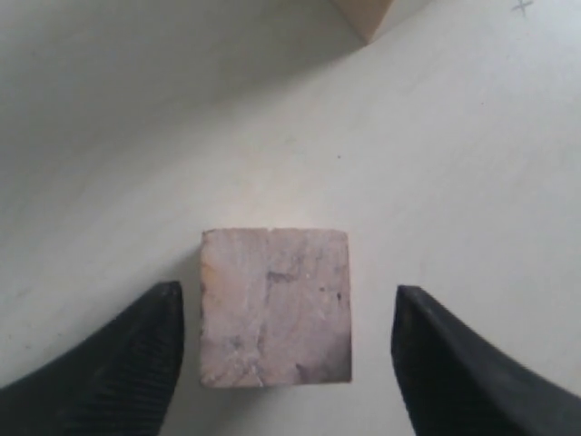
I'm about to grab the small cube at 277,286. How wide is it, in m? The small cube at 277,286: about 0.038 meters.
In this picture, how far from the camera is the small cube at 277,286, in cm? It's about 11.4 centimeters away.
